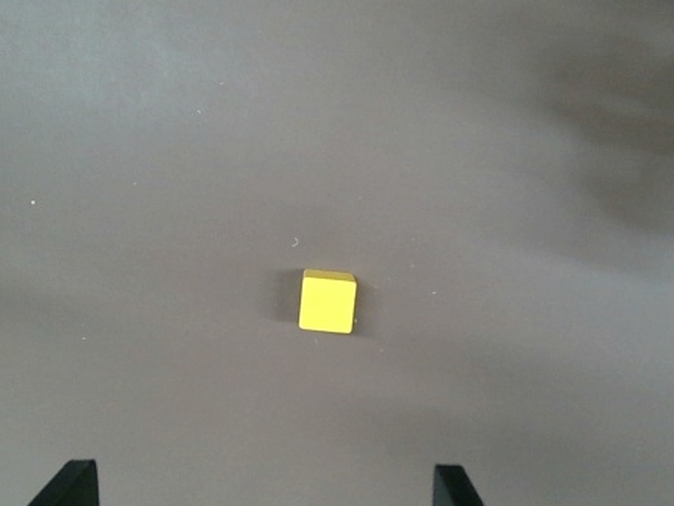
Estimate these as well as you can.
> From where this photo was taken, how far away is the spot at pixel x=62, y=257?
22.4 inches
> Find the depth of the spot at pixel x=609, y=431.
23.9 inches
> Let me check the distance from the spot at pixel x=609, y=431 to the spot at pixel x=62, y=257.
23.6 inches
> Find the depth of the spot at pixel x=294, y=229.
22.5 inches
